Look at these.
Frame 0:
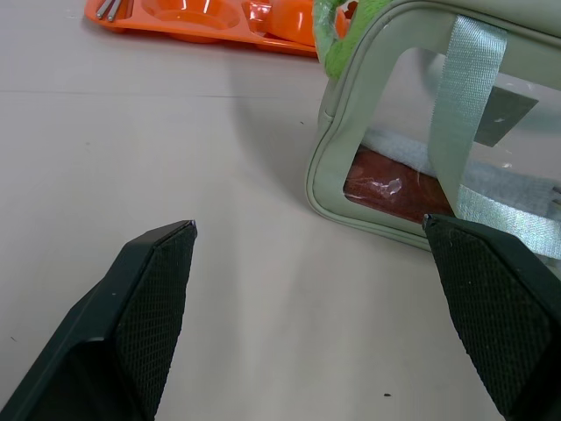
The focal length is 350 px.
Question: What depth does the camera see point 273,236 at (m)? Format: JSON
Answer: {"result_m": 0.218}

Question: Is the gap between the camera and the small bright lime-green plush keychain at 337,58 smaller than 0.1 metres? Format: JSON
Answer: {"result": false}

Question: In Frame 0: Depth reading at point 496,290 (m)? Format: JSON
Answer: {"result_m": 0.069}

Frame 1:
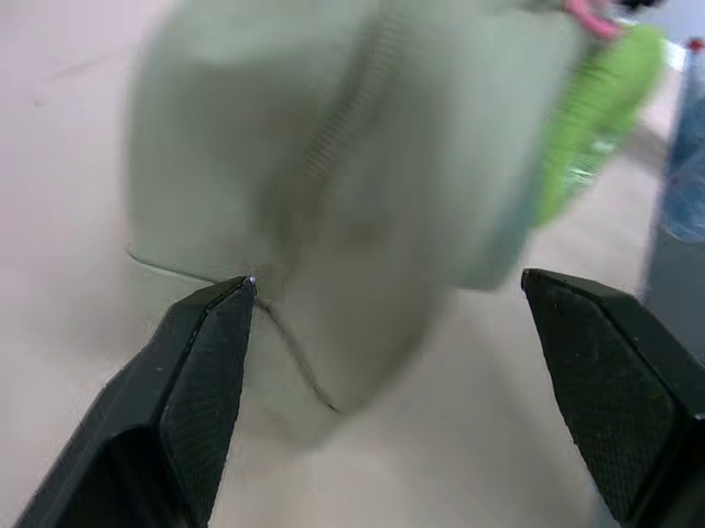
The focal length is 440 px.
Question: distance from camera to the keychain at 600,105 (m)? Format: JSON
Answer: {"result_m": 0.110}

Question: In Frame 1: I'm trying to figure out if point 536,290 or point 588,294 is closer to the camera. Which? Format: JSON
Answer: {"result": "point 588,294"}

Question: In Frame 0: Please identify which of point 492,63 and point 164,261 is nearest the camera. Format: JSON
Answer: {"result": "point 164,261"}

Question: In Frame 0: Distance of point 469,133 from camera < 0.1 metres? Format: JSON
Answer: {"result": false}

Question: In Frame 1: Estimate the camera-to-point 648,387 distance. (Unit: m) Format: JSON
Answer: {"result_m": 0.061}

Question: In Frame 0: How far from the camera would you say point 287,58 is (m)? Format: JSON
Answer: {"result_m": 0.409}

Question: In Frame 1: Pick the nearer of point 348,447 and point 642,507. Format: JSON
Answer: {"result": "point 642,507"}

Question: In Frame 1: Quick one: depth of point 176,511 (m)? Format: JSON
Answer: {"result_m": 0.062}

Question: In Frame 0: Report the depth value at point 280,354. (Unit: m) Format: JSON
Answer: {"result_m": 0.166}

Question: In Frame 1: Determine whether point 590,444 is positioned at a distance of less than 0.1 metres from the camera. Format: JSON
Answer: {"result": true}

